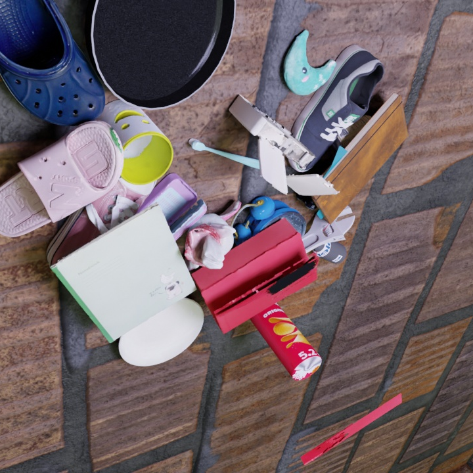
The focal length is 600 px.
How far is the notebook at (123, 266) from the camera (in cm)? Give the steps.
Edges: (74, 299), (178, 248)
Actual size parallel to the image plane ≈ 18.6 cm
Size in the image = √((178 − 74)² + (299 − 248)²) = 116 px
Distance from the camera = focal length × actual size ÷ size in the image = 600 × 18.6 ÷ 116 = 96.2 cm
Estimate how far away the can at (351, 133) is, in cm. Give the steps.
Edges: (365, 114), (335, 148)
Actual size parallel to the image plane ≈ 8.2 cm
Size in the image = √((365 − 335)² + (148 − 114)²) = 45 px
Distance from the camera = focal length × actual size ÷ size in the image = 600 × 8.2 ÷ 45 = 109.3 cm
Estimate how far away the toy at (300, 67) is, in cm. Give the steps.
Edges: (291, 43), (325, 82)
Actual size parallel to the image plane ≈ 8.3 cm
Size in the image = √((325 − 291)² + (82 − 43)²) = 52 px
Distance from the camera = focal length × actual size ÷ size in the image = 600 × 8.3 ÷ 52 = 95.8 cm
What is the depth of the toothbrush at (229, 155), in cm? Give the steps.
Edges: (188, 142), (259, 166)
Actual size parallel to the image plane ≈ 12.8 cm
Size in the image = √((259 − 188)² + (166 − 142)²) = 75 px
Distance from the camera = focal length × actual size ÷ size in the image = 600 × 12.8 ÷ 75 = 102.4 cm
